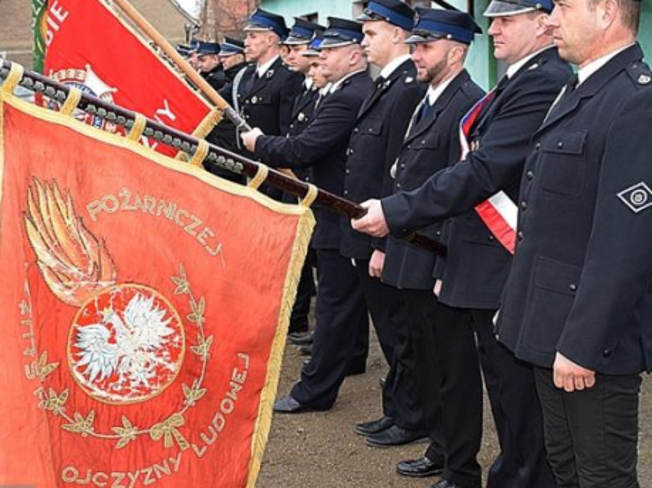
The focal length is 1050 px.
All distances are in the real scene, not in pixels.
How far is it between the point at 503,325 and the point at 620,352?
16.1 inches

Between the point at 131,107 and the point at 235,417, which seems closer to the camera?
the point at 235,417

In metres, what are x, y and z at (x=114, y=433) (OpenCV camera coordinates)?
(-0.64, 0.57, 3.23)

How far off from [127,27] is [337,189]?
145 cm

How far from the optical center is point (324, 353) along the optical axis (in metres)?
5.61

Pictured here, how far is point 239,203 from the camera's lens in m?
3.32

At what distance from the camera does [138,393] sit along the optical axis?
3239 mm

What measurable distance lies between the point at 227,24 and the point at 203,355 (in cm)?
5675

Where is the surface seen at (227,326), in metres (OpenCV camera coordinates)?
(-0.30, 0.26, 3.30)

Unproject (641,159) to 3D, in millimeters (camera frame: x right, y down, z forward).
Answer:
(816, -218, 2676)

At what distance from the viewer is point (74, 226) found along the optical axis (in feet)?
10.5

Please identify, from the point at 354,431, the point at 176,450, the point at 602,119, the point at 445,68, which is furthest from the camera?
the point at 354,431

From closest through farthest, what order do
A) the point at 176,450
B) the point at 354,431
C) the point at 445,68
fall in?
the point at 176,450, the point at 445,68, the point at 354,431

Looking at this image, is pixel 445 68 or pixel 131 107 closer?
pixel 445 68

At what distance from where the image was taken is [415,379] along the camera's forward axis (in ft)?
16.3

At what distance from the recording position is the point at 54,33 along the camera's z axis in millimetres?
5953

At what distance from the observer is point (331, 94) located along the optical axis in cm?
542

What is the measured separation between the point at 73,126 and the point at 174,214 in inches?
15.7

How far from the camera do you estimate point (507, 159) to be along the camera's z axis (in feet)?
11.9

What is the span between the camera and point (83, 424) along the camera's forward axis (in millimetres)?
3211

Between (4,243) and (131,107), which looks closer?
(4,243)

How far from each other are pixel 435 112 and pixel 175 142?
1.37 metres

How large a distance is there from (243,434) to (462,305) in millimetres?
974
